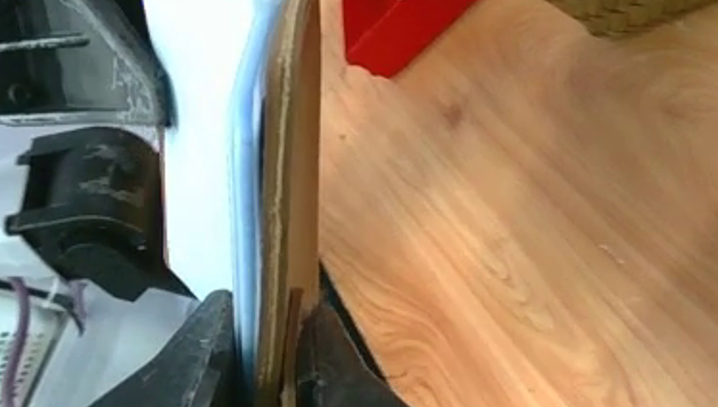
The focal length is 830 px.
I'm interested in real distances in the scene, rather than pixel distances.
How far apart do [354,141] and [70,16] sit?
0.880 feet

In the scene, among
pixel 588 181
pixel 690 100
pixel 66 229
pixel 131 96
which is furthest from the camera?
pixel 66 229

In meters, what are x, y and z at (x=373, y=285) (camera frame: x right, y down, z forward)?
(0.007, 0.042, 0.425)

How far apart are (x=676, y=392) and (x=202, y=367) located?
0.686ft

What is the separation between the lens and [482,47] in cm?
41.0

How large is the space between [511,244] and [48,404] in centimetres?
67.5

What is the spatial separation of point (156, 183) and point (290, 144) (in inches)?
14.99

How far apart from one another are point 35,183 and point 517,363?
0.957 feet

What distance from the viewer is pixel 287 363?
0.366 ft

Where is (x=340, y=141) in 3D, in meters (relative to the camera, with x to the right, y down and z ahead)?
(-0.012, -0.038, 0.499)

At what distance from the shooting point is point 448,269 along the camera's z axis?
0.381 meters

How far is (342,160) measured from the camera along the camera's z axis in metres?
0.493

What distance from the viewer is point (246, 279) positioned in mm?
114

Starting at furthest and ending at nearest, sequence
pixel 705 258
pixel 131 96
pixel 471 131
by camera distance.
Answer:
pixel 471 131 → pixel 705 258 → pixel 131 96

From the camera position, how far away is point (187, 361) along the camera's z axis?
10.6cm

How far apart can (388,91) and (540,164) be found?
0.461 ft

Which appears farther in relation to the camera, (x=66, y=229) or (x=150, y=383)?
(x=66, y=229)

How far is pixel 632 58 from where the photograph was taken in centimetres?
32.8

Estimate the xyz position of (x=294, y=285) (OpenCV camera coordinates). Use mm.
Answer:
(-10, 12, 120)

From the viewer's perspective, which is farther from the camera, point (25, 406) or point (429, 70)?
point (25, 406)

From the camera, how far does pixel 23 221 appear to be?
1.448 ft

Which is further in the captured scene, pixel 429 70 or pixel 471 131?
pixel 429 70

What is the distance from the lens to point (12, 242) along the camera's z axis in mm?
450
